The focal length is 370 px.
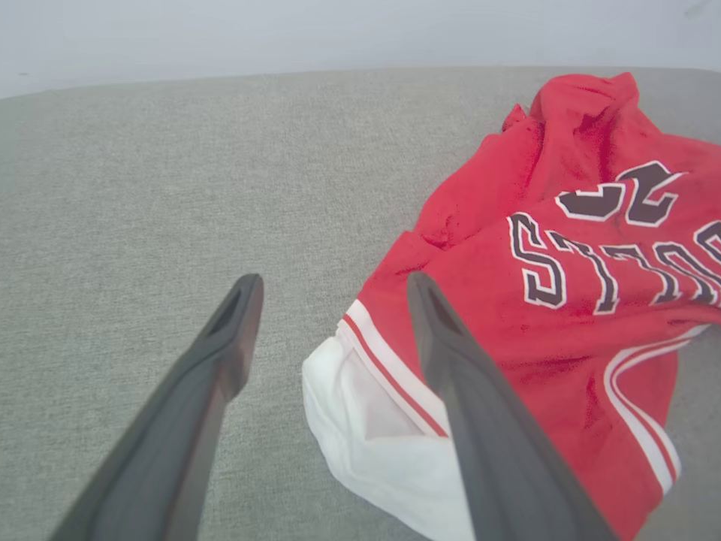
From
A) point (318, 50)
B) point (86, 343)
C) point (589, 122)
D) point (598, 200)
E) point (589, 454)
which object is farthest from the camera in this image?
point (318, 50)

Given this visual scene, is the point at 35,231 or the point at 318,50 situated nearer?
the point at 35,231

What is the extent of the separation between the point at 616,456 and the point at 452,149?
0.790 feet

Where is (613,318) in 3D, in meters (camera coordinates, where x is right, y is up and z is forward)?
(0.139, -0.027, 0.204)

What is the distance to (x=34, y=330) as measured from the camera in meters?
0.202

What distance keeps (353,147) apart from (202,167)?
0.124 meters

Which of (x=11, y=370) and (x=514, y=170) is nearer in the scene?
(x=11, y=370)

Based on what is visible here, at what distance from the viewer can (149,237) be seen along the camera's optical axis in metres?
0.242

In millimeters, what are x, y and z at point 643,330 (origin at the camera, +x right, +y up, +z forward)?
(151, -32, 198)

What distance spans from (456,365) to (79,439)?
200 millimetres

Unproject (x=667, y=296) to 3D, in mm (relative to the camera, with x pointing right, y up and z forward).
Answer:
(166, -14, 199)

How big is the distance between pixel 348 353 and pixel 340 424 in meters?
0.033

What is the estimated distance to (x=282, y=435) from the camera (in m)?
0.187

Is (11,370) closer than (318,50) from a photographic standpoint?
Yes

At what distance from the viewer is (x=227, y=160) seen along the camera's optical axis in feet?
0.955

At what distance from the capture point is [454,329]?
0.084 m

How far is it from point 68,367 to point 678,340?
0.340m

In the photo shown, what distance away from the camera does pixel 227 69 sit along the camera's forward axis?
0.558m

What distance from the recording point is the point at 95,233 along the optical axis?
0.243 metres

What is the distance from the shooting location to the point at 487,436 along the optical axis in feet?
0.209

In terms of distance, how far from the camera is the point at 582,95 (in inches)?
12.48

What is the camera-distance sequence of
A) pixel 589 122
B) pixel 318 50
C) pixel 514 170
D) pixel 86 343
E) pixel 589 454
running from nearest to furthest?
pixel 589 454
pixel 86 343
pixel 514 170
pixel 589 122
pixel 318 50

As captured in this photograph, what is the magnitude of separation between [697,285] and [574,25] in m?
0.617
